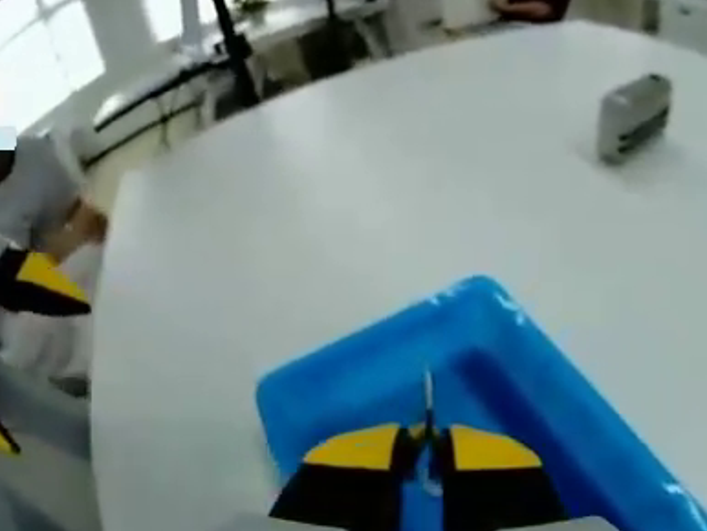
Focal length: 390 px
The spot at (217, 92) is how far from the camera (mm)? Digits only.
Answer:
2026
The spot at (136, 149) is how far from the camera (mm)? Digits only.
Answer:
3260
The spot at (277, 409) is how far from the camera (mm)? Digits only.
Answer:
159
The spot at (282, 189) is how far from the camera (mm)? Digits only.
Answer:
396
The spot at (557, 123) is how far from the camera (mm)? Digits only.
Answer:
370
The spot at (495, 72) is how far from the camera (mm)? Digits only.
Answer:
522
